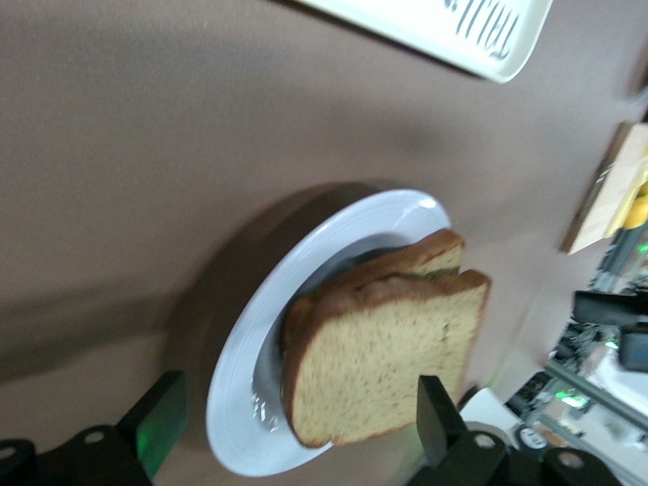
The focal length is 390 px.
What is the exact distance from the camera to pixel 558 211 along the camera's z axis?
1.954 feet

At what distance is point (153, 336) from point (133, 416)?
8.8cm

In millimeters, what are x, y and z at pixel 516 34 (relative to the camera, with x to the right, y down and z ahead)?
(145, -163, 298)

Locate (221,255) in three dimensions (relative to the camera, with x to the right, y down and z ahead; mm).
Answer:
(-55, 4, 206)

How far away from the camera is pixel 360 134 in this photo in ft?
0.776

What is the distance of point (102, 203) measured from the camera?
155 mm

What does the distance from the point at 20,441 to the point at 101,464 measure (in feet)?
0.091

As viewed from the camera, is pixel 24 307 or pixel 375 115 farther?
pixel 375 115

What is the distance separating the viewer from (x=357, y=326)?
22.0 cm

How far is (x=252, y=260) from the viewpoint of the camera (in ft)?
0.729

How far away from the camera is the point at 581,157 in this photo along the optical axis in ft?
1.843

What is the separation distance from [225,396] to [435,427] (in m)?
0.121

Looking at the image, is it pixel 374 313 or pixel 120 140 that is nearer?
pixel 120 140

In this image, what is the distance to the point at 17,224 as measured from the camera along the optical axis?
13.9 cm

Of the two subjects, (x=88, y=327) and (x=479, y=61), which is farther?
(x=479, y=61)

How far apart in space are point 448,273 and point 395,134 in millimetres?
105

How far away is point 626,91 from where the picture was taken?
571mm
